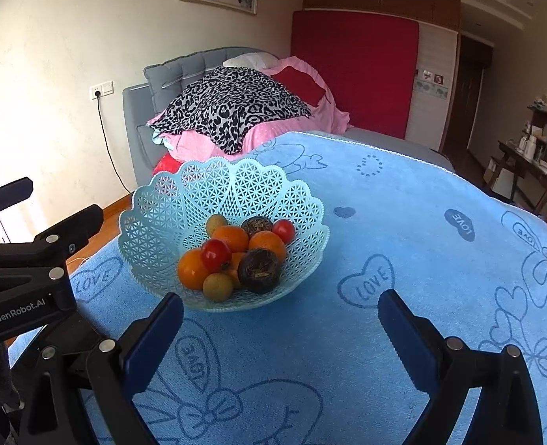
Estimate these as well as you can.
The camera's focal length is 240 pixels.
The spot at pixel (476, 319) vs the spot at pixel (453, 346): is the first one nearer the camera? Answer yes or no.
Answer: no
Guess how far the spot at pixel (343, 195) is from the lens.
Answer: 372 mm
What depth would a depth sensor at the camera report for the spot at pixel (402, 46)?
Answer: 2216 mm
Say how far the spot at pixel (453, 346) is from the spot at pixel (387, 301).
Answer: 42 mm
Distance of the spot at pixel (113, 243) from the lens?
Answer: 264 mm
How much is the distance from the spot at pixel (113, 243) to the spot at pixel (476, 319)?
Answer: 451 mm
